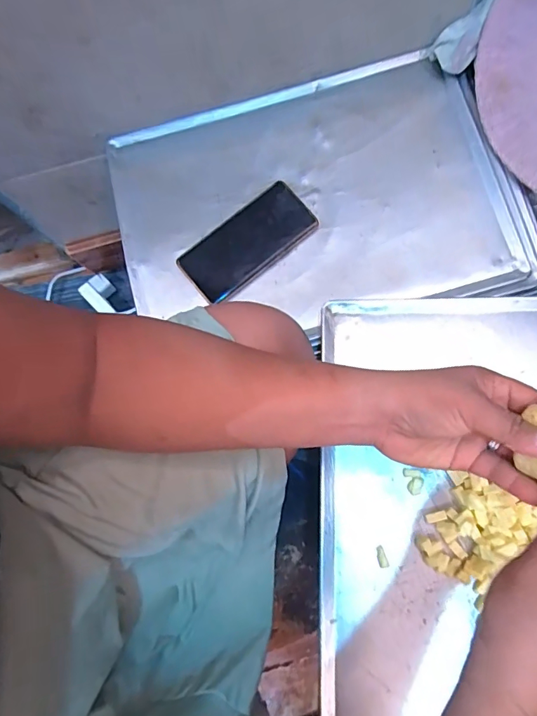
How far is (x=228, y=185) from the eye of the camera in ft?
1.800

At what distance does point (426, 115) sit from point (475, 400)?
412 mm

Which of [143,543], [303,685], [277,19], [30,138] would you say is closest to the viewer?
[143,543]

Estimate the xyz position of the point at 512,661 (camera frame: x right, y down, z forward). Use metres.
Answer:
(0.122, 0.151, 0.207)

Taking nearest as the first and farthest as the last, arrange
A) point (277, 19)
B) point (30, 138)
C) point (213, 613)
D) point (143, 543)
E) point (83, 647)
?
1. point (83, 647)
2. point (143, 543)
3. point (277, 19)
4. point (213, 613)
5. point (30, 138)

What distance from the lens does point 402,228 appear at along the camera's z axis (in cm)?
51.6

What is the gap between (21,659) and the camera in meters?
0.307

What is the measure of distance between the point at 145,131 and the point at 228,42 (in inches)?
6.14

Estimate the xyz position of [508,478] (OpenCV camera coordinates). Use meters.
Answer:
(0.156, 0.079, 0.269)

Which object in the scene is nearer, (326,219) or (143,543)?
(143,543)

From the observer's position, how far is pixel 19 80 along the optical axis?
0.501m

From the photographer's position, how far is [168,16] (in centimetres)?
45.4

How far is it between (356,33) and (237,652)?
69.7 cm

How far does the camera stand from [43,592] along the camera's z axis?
33.5 centimetres

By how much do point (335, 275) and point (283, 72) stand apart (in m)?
0.259

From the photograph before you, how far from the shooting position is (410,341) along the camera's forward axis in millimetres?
451

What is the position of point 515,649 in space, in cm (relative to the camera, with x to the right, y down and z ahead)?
(12.4, 14.6, 20.8)

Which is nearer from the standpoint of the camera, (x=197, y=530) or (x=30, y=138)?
(x=197, y=530)

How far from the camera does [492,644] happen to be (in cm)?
21.7

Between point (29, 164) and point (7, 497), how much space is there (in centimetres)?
45.1

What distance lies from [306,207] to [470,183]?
0.653 feet

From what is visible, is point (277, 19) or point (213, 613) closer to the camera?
point (277, 19)

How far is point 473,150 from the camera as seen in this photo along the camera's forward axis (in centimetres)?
49.9
